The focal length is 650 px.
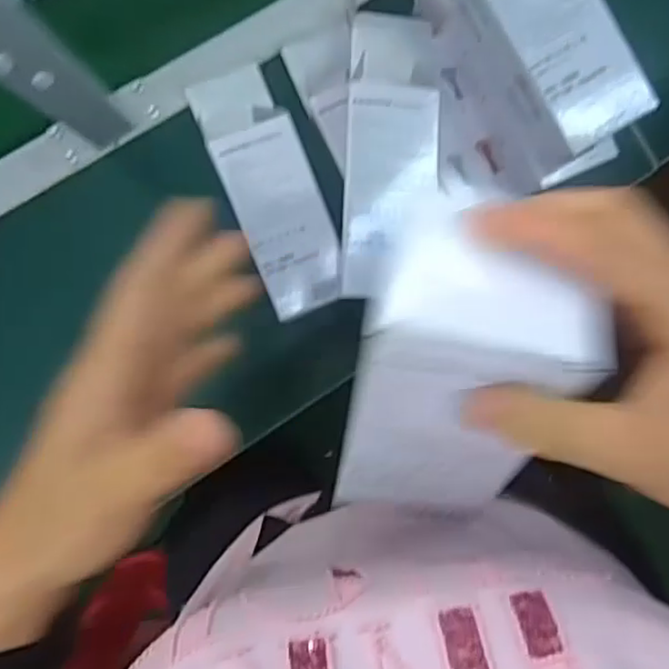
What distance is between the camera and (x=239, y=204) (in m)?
0.562

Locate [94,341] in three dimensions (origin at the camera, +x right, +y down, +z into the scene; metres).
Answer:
(-0.094, 0.002, 0.277)

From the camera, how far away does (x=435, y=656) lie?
218 millimetres

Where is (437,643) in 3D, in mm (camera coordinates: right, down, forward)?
(36, 103, 221)

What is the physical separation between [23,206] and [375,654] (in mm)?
567

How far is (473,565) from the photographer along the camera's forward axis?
0.863 ft

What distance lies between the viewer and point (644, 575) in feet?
1.336

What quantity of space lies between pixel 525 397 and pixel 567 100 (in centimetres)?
28.8

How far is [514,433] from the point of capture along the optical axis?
21.3 cm

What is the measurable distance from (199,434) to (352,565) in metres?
0.101

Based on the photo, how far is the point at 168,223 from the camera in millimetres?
288

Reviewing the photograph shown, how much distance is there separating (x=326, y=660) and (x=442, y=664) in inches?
1.48

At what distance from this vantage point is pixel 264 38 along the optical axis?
609mm

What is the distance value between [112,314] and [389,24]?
0.392 meters

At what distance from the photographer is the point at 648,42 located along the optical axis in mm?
673

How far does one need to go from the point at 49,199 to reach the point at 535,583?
57.6 centimetres

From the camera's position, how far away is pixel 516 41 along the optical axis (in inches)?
16.34

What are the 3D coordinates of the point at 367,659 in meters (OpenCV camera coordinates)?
(0.013, 0.106, 0.221)
